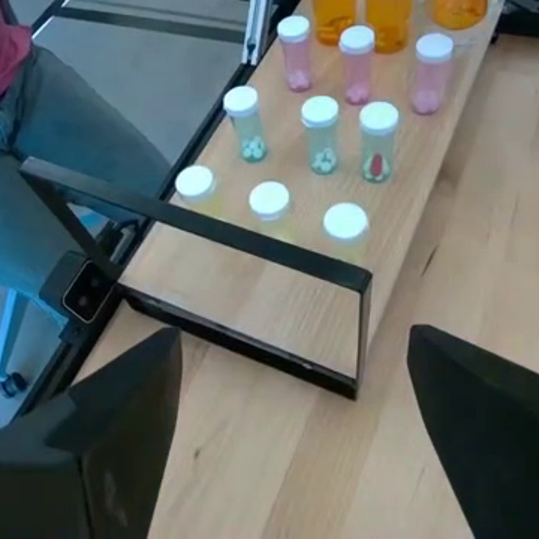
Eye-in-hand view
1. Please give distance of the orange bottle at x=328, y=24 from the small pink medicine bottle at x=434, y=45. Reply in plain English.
Just about 136 mm.
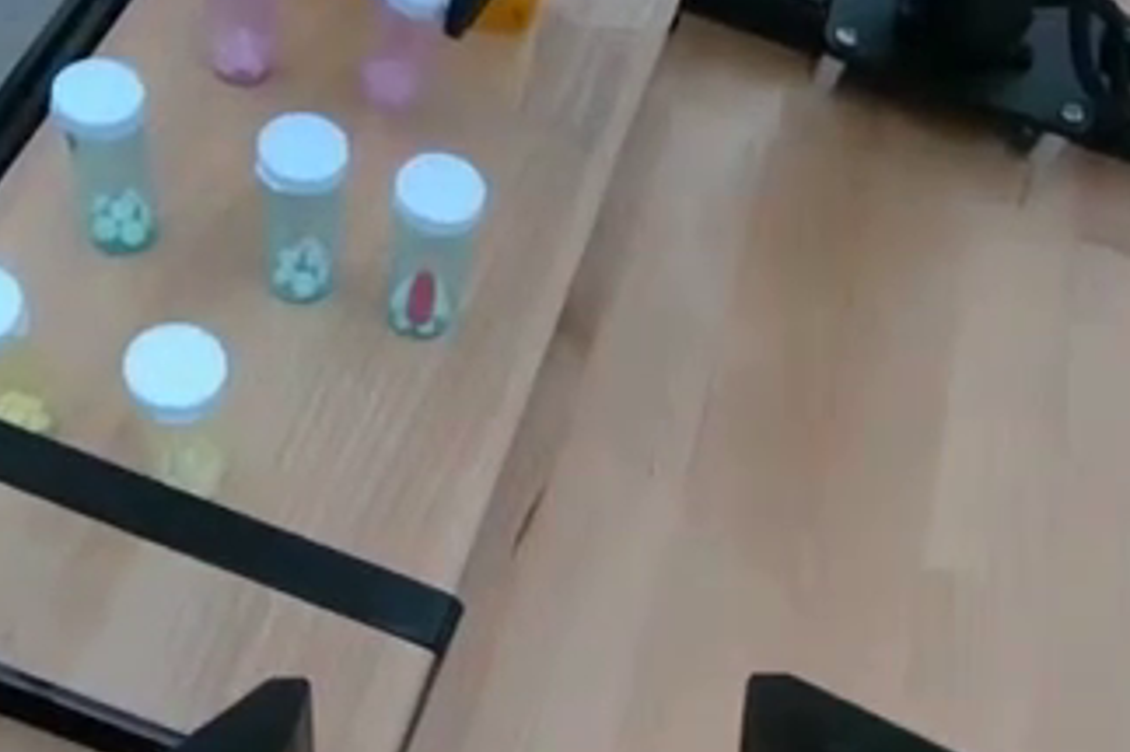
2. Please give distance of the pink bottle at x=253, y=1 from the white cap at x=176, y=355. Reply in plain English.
Just about 169 mm.
